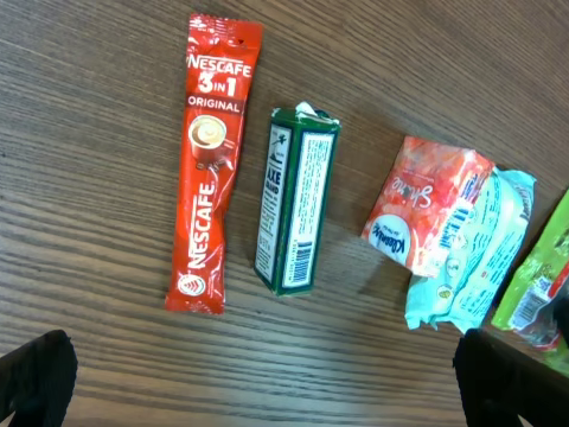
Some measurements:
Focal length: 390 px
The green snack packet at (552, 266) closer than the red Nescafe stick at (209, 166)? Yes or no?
No.
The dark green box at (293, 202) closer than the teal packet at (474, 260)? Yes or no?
Yes.
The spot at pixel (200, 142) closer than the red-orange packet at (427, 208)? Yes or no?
Yes.
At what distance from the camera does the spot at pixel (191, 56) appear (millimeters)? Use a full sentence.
The spot at pixel (191, 56) is at a depth of 178 millimeters.
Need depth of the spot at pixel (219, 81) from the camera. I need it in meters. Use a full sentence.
In camera coordinates, the spot at pixel (219, 81) has a depth of 0.181 meters.
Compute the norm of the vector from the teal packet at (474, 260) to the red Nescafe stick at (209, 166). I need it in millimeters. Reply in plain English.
Straight-line distance, the teal packet at (474, 260) to the red Nescafe stick at (209, 166): 188 millimeters.
